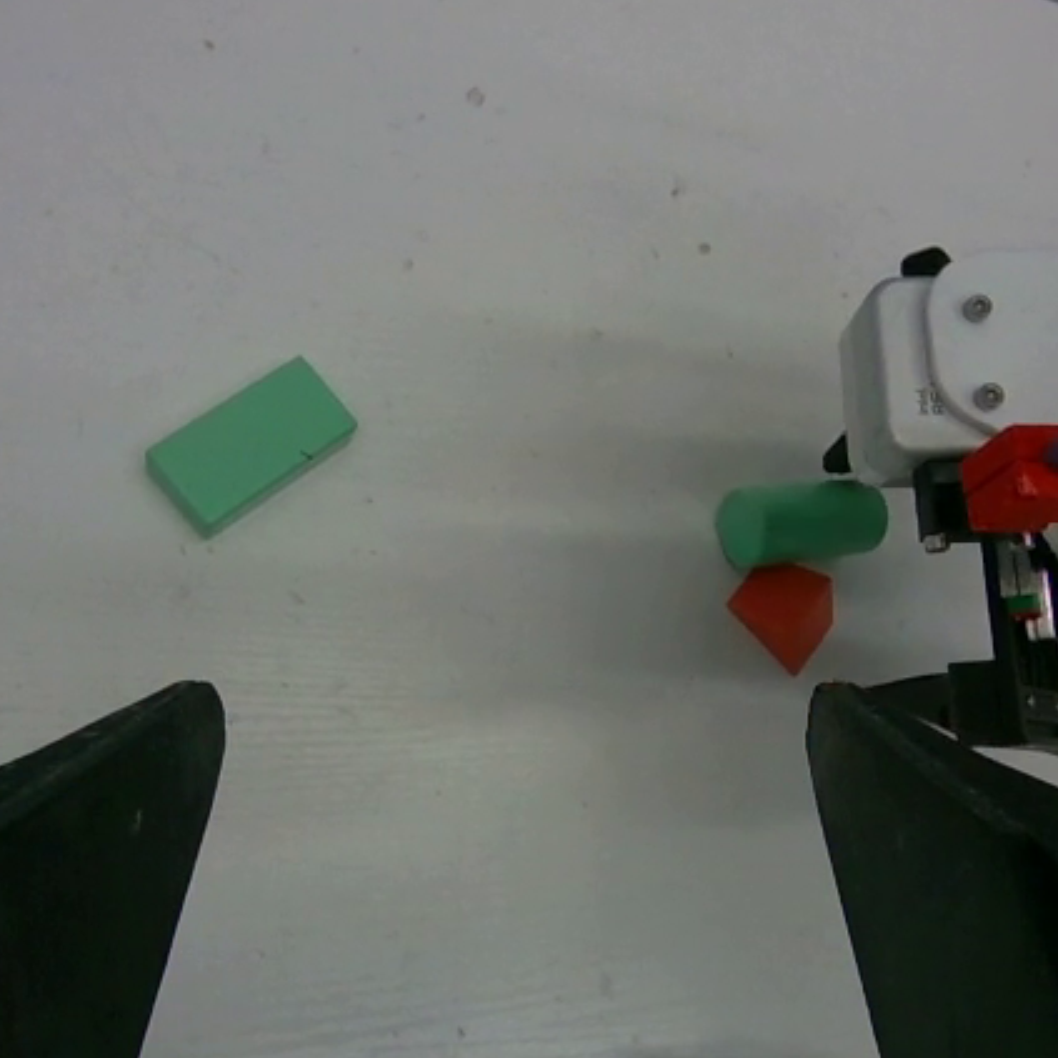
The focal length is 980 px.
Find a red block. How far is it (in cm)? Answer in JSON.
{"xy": [784, 601], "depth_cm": 36.6}
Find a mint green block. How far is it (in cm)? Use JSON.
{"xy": [228, 458], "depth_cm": 29.2}
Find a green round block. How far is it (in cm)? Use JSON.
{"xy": [806, 521], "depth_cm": 35.3}
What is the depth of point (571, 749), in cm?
32.6
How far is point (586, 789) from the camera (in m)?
0.325
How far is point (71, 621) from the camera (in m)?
0.276
